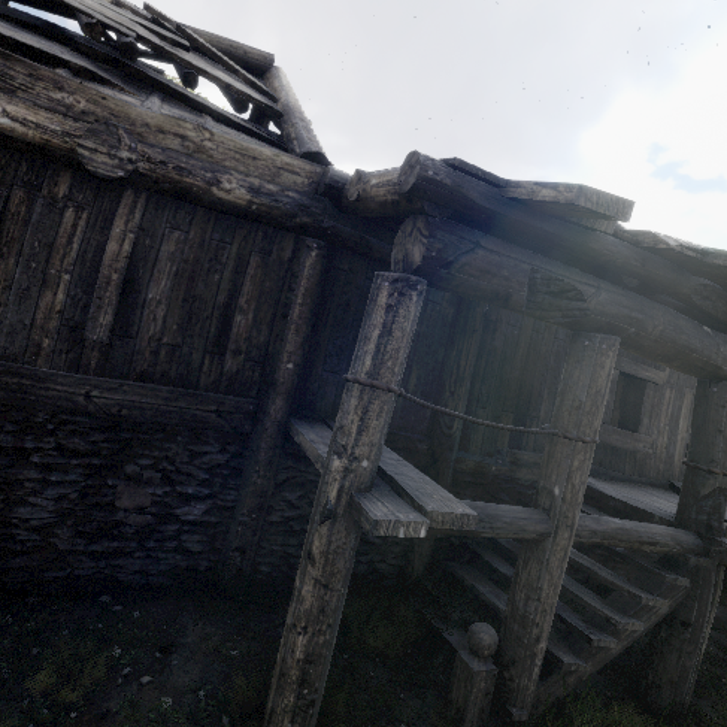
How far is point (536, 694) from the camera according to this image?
4.78 m

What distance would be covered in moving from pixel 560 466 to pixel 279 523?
330 cm

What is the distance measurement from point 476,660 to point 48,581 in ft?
14.7

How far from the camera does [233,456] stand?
5.57 m

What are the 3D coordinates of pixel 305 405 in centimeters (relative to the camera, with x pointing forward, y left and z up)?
(587, 74, -52)

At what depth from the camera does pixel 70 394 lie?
15.4 feet

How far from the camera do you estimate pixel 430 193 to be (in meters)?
3.67

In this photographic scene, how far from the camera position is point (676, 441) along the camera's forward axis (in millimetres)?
8983

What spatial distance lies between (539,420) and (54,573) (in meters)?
6.72

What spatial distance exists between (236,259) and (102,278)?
143cm

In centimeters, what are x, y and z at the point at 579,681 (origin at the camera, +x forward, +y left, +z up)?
(500, -223, -331)

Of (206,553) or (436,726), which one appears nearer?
(436,726)

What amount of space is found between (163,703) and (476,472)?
15.6 feet

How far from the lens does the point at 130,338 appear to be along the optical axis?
4995mm

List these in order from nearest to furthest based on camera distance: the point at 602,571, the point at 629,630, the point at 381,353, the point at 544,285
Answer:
the point at 381,353, the point at 544,285, the point at 629,630, the point at 602,571

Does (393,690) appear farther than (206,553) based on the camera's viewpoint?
No

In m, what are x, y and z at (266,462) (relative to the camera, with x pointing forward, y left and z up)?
(5.63, 1.18, -1.19)

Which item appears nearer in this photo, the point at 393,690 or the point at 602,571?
the point at 393,690

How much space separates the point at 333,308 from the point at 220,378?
163 centimetres

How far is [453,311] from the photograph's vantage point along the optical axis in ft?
21.8

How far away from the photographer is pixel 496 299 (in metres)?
4.26

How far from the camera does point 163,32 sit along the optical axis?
6650 millimetres

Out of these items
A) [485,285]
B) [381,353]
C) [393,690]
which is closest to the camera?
[381,353]
